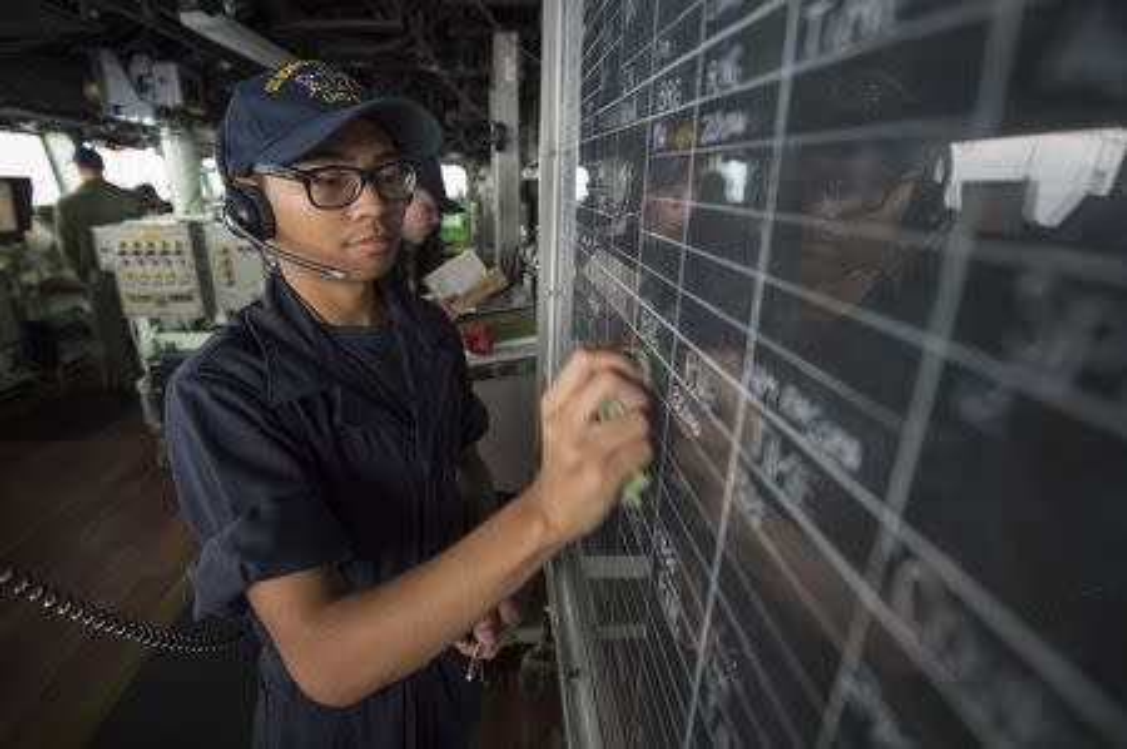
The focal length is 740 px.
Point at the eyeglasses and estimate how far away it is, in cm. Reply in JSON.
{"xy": [346, 181], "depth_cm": 77.7}
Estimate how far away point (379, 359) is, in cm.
84.6
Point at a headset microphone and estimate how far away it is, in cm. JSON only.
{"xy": [281, 251], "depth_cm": 79.8}
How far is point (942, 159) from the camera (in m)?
0.289
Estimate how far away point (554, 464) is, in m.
0.477
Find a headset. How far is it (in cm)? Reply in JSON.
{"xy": [259, 219], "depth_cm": 79.8}
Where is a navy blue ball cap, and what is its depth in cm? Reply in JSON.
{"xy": [314, 116], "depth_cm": 74.2}
